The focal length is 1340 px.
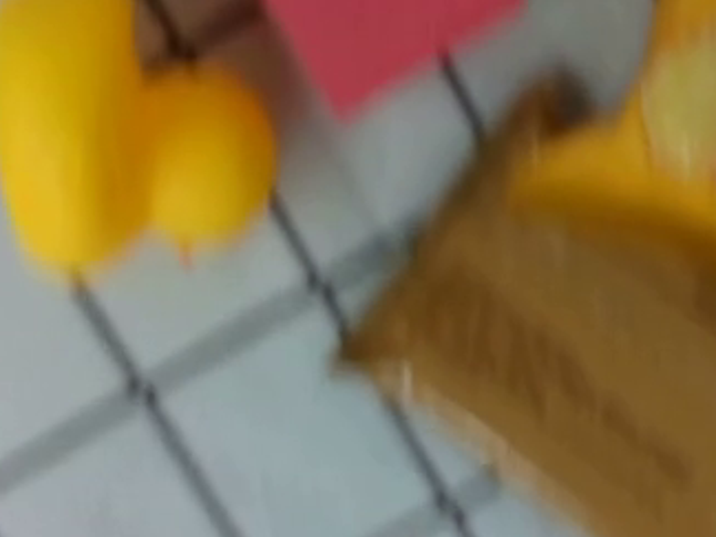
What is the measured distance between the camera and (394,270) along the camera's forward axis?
261 millimetres

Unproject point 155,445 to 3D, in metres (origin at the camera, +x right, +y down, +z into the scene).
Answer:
(-0.040, 0.035, 0.269)

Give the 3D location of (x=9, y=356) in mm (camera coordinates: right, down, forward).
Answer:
(-68, 17, 268)

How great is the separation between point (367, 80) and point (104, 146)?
0.150 ft

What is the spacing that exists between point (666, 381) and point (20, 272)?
0.413ft

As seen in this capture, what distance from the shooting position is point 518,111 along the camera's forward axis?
0.828ft

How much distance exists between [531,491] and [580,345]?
0.100ft

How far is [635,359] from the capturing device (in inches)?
9.70

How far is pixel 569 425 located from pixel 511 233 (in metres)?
0.038

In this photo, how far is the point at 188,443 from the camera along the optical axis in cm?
26.9

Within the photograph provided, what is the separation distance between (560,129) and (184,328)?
83mm

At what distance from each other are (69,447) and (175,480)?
22mm

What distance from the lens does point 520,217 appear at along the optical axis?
246 millimetres

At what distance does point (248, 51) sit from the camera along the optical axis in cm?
25.7

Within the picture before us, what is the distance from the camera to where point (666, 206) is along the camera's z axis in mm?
239

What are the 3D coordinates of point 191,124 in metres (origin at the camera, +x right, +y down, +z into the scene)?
(-0.029, -0.025, 0.235)

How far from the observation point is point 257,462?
0.268m

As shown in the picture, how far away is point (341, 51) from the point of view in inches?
8.91
